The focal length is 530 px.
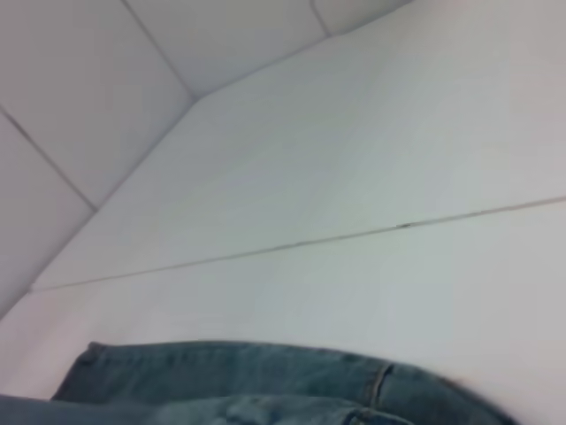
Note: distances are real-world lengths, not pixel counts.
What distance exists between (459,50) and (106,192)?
70.3 centimetres

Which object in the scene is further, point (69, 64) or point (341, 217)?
point (69, 64)

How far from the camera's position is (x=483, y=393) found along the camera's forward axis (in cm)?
29.2

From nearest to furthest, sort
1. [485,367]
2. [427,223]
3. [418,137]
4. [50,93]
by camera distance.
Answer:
1. [485,367]
2. [427,223]
3. [418,137]
4. [50,93]

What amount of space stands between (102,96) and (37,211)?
0.859 ft

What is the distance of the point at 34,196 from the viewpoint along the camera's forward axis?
0.944 m

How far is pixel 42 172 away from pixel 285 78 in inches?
18.48

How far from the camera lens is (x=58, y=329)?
2.338ft

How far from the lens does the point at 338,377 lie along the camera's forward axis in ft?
1.163

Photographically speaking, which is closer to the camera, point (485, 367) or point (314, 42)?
point (485, 367)

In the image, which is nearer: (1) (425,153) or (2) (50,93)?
(1) (425,153)

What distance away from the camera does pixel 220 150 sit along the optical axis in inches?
35.84

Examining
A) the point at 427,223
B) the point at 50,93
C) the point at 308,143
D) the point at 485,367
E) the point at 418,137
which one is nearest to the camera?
the point at 485,367

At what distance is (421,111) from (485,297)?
0.304 metres

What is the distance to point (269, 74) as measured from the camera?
110.3 cm

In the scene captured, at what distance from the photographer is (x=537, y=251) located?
1.142 feet

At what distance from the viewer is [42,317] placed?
785mm

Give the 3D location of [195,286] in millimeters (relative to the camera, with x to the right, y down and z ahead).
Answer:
(-101, 79, 583)

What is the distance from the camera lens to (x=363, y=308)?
0.400 metres

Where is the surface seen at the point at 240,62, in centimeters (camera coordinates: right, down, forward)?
(-10.2, -31.8, 112.8)

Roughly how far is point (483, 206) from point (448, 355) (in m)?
0.137

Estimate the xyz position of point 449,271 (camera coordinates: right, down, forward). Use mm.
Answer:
(114, 40, 379)

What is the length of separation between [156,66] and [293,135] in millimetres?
538
